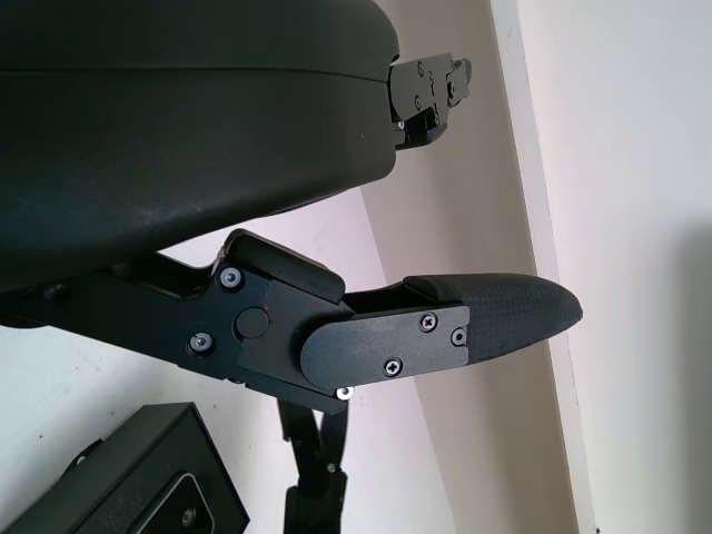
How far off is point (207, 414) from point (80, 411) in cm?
8.3

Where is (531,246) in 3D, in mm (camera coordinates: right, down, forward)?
(178, -17, 443)

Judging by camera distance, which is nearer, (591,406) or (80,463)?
(80,463)

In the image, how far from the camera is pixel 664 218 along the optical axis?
0.412m

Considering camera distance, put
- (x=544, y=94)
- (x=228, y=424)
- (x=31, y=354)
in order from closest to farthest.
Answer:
(x=31, y=354)
(x=228, y=424)
(x=544, y=94)

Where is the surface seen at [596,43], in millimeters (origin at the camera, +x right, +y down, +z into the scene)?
(209, -190, 374)

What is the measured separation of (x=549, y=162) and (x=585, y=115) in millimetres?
52

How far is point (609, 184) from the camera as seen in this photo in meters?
0.415

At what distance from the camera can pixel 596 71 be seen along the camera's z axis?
382 millimetres

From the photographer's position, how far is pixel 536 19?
1.249 feet

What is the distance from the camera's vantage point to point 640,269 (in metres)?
0.438

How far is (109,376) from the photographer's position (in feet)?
0.680

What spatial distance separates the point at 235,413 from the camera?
287mm

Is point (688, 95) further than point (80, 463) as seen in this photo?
Yes

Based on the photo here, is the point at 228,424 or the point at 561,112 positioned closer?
the point at 228,424

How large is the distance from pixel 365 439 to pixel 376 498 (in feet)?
0.223

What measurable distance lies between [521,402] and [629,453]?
0.143 meters

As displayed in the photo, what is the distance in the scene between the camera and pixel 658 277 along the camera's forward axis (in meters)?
0.436

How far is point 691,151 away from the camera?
1.260 feet

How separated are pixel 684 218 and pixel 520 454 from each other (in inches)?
13.97

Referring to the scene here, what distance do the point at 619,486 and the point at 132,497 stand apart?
0.606 meters

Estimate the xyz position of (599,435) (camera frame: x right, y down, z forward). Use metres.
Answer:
(0.300, 0.212, 0.533)

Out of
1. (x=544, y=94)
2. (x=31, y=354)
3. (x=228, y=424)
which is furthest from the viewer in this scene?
(x=544, y=94)
